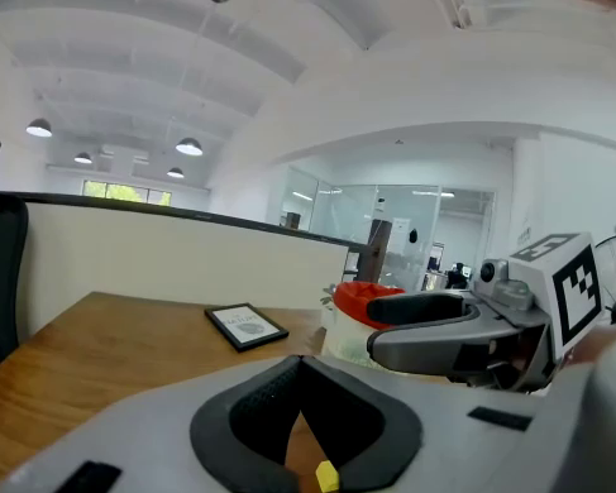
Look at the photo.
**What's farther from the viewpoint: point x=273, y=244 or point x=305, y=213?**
Point x=305, y=213 is the farther one.

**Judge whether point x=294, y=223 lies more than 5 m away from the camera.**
No

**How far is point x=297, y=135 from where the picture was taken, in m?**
Looks like 2.69 m.

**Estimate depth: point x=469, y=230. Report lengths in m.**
About 3.03 m.

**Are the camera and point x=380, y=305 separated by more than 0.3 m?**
No

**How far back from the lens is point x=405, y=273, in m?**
Close to 3.24 m.

